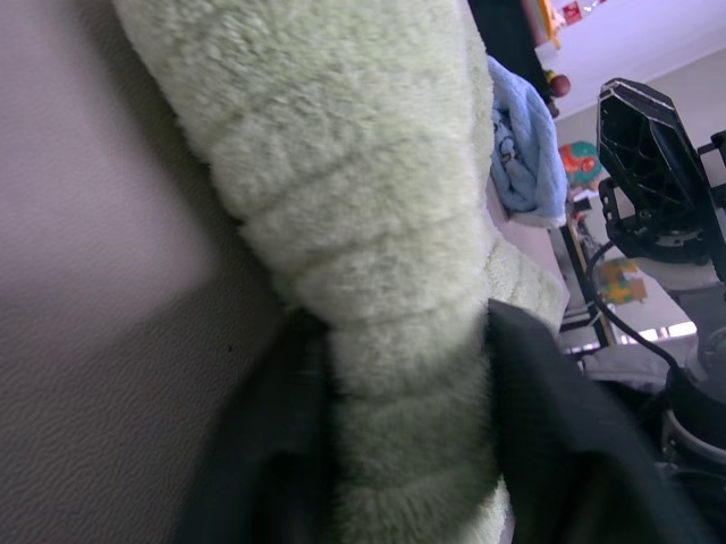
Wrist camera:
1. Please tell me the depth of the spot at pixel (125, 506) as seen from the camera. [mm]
65 millimetres
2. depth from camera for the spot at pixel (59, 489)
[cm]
5.9 centimetres
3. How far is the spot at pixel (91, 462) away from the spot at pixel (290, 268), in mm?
40 millimetres
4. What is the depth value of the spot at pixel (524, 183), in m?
0.397 metres
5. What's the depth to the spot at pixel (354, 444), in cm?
6.9 centimetres
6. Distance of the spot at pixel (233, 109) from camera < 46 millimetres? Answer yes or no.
no
